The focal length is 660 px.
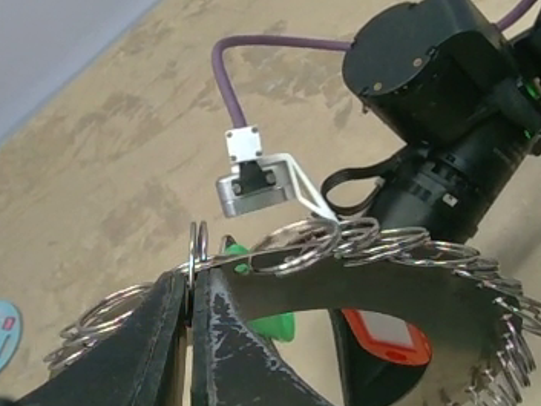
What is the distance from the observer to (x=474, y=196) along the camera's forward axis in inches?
13.75

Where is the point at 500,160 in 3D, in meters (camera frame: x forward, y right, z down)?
(0.346, 0.118, -0.022)

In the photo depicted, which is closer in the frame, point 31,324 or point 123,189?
point 31,324

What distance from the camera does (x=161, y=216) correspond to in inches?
22.74

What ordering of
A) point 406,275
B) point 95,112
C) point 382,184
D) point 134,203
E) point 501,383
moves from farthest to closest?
point 95,112 > point 134,203 > point 382,184 > point 501,383 > point 406,275

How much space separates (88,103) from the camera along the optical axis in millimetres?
711

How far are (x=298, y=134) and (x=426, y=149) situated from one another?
0.240 metres

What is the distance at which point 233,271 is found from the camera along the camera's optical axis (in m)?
0.152

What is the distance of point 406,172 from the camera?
1.151 feet

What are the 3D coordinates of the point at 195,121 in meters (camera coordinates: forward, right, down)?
(0.629, -0.073, -0.078)

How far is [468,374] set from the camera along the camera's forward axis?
0.192 m

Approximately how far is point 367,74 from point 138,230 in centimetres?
31.6

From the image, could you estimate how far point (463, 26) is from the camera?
29.8 cm

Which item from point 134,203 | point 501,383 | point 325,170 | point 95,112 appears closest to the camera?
point 501,383

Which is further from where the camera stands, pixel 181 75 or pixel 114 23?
pixel 114 23

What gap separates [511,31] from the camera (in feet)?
1.790

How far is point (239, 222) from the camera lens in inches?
21.33

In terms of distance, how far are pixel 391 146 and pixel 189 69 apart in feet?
0.826

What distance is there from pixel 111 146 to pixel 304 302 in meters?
0.526

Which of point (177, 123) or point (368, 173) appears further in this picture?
point (177, 123)

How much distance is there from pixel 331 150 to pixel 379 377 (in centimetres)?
23.4

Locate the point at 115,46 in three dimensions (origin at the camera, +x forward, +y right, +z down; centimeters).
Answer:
(75.3, -18.2, -18.3)

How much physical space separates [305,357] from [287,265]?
314 mm
